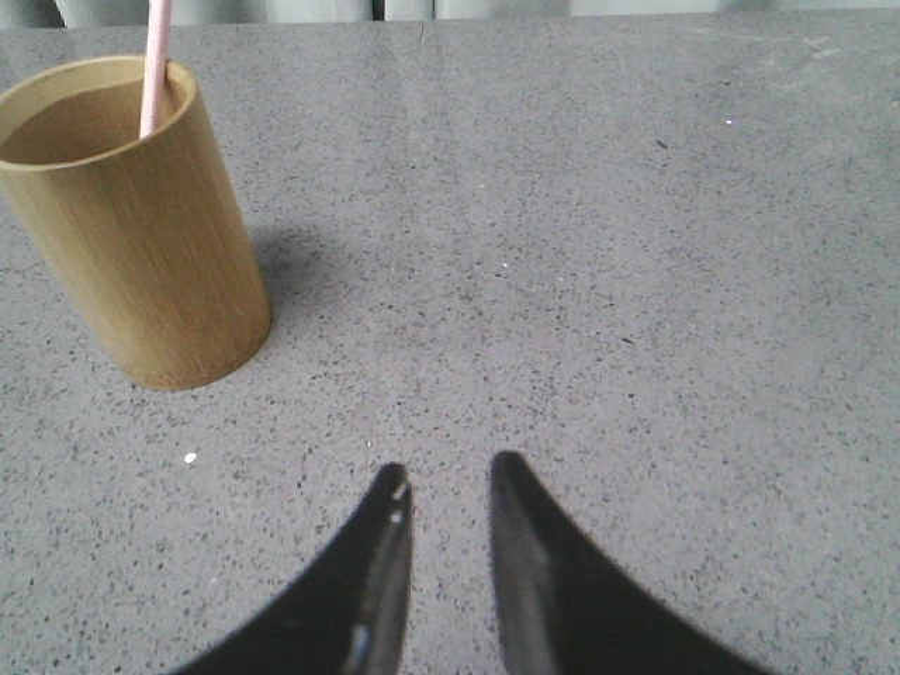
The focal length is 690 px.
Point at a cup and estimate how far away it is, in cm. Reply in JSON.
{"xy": [132, 218], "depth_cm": 25.5}
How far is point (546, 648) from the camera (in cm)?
6.4
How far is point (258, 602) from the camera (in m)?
0.263
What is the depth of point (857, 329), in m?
0.341
